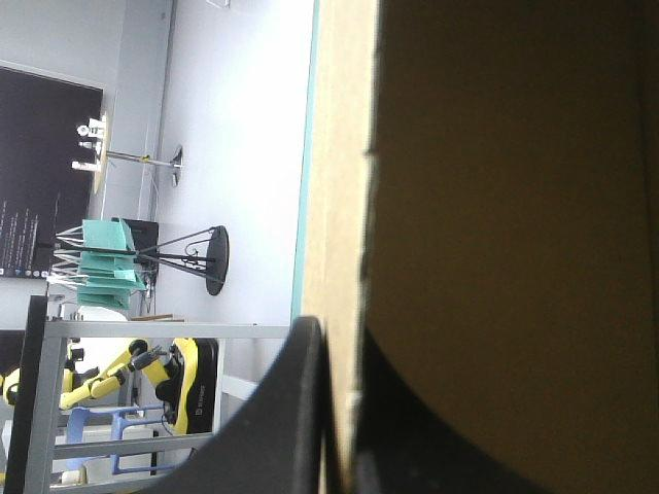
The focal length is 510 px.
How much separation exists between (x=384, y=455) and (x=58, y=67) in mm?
4534

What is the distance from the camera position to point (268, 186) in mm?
2630

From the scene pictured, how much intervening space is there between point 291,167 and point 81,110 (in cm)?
235.1

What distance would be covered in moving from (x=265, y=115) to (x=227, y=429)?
9.142ft

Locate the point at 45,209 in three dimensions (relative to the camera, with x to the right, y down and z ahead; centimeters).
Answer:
(-203.7, -9.0, 374.8)

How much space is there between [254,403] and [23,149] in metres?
4.27

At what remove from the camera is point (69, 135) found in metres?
3.88

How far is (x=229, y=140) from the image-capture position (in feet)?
10.33

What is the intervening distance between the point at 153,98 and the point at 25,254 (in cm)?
162.0

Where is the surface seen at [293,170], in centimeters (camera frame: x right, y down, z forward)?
(-15.0, -24.6, 242.5)

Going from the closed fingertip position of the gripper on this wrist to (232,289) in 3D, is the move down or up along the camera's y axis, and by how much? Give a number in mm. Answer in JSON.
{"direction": "down", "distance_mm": 347}

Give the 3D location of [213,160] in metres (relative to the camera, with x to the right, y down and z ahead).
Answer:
(-0.728, -0.403, 3.322)

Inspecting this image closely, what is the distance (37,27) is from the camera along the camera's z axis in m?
3.89

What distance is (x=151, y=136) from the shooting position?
4317 millimetres

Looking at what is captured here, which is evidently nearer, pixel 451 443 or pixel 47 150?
pixel 451 443

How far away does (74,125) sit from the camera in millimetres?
3908

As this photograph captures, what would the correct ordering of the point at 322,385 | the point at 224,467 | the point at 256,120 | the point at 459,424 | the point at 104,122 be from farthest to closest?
the point at 104,122
the point at 256,120
the point at 459,424
the point at 322,385
the point at 224,467

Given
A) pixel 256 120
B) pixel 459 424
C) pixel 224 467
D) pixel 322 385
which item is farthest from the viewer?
pixel 256 120

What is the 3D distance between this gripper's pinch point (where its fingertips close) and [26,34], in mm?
4572

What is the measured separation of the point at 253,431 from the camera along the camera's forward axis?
73mm

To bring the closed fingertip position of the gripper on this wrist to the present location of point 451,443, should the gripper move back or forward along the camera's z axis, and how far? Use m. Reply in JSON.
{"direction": "back", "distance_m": 0.051}

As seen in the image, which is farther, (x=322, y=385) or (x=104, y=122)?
(x=104, y=122)

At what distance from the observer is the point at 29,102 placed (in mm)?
3778

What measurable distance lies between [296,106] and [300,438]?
2.50m

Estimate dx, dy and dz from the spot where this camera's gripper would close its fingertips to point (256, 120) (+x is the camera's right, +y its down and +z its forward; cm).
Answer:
(-38.5, -59.7, 273.3)

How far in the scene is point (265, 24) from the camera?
2.92 m

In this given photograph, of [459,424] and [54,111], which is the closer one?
[459,424]
